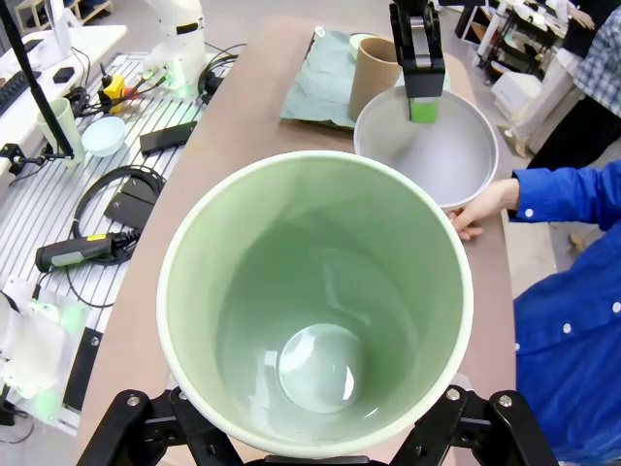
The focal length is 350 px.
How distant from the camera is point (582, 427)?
1.087 ft

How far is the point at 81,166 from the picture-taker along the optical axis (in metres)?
0.700

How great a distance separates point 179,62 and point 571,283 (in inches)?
39.03

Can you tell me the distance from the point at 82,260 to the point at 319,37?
760 millimetres

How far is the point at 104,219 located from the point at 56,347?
283 mm

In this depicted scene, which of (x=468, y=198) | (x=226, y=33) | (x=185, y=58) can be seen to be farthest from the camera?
(x=226, y=33)

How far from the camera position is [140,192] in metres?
0.673

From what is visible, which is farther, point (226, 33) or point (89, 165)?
point (226, 33)

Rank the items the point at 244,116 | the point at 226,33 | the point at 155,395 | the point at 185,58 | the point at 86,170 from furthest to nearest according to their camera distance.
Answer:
1. the point at 226,33
2. the point at 185,58
3. the point at 86,170
4. the point at 244,116
5. the point at 155,395

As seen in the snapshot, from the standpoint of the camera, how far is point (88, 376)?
0.484m

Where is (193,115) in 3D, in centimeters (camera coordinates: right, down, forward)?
(-31.0, -32.2, 82.4)

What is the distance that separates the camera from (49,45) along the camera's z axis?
0.843 meters

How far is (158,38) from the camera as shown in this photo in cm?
220.5

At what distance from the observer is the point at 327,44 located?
0.806 m

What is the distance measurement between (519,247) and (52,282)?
6.558ft

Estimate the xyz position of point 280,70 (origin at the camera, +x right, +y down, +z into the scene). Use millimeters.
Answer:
(-78, -387, 732)

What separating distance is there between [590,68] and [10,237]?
2154 mm

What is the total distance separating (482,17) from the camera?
8.760ft

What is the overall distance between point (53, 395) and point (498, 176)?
2.274 meters

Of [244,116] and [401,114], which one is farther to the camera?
[244,116]

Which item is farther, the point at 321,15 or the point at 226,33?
the point at 321,15

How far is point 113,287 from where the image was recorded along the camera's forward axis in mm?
579

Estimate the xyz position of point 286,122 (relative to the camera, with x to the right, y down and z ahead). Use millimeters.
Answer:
(-54, -225, 643)
